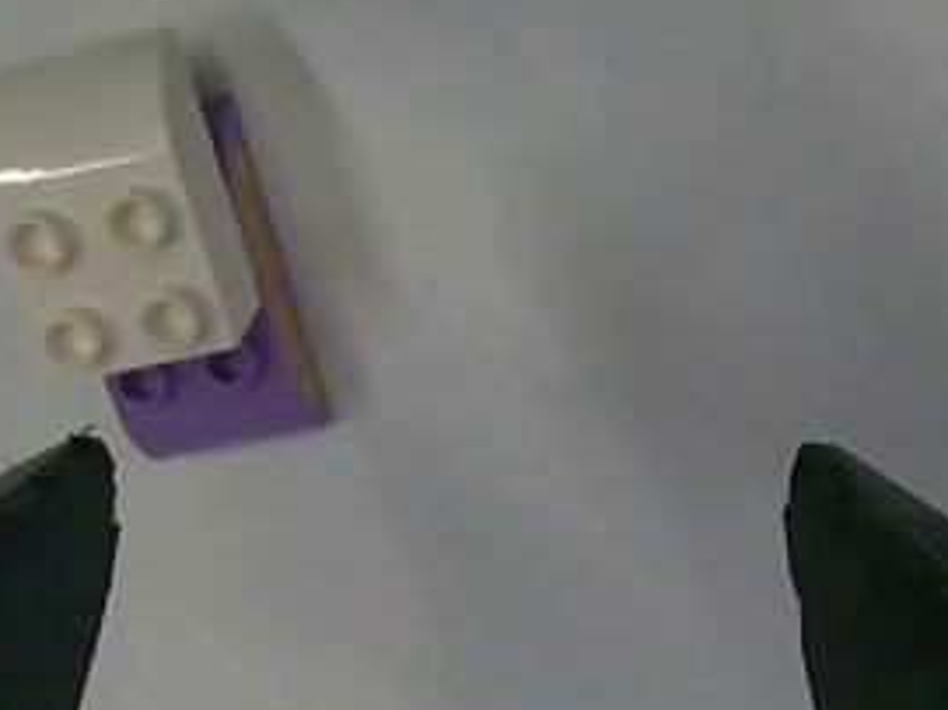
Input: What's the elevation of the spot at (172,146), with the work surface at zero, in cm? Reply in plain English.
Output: Its height is 3.6 cm.
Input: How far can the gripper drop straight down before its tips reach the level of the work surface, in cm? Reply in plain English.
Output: The drop is 9.8 cm.
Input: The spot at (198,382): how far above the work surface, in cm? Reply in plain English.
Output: Its height is 2.0 cm.
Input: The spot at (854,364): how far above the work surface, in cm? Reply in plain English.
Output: It's 0.0 cm up.
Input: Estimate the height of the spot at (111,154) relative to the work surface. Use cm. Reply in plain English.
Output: Its height is 3.6 cm.
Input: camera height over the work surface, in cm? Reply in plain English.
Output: The camera is at 22.9 cm.
